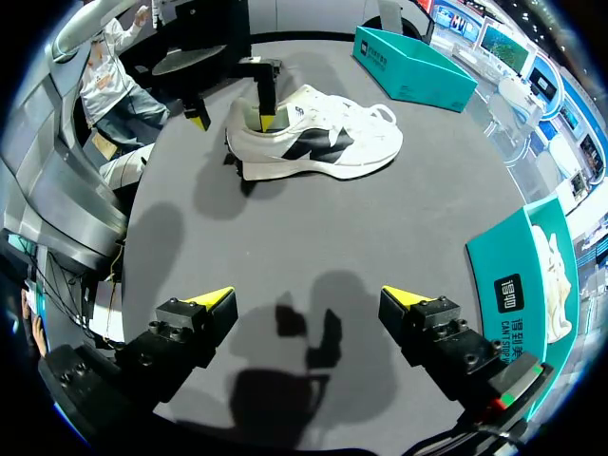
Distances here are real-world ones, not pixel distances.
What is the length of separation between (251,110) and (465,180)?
17.05 inches

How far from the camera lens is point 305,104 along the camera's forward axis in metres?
0.253

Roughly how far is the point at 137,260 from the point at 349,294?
347mm

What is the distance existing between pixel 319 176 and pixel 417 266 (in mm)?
208

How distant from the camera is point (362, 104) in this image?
42.1cm

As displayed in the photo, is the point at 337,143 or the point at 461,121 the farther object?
the point at 461,121

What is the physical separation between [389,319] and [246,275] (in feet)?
0.666

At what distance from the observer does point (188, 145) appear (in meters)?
0.354

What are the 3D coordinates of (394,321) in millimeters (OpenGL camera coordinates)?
(44, -53, -87)

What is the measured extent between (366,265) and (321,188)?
13.5cm

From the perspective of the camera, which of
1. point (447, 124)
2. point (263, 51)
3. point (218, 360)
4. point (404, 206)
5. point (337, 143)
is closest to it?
point (218, 360)

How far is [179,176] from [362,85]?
517 mm

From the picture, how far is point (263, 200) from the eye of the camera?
0.984 ft

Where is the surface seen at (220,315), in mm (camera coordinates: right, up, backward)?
(-46, -51, -89)

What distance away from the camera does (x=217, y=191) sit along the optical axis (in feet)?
1.004

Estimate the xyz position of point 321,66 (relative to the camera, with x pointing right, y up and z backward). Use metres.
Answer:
(0.044, 0.501, -0.521)

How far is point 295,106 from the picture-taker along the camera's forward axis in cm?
25.1

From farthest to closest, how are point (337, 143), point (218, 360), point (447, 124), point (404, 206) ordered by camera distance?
1. point (447, 124)
2. point (404, 206)
3. point (337, 143)
4. point (218, 360)

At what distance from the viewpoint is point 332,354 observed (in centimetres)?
21.0

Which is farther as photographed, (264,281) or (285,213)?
(285,213)

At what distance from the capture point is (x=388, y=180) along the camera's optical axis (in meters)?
0.323

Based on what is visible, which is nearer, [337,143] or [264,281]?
[264,281]

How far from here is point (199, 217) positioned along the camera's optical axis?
286 mm
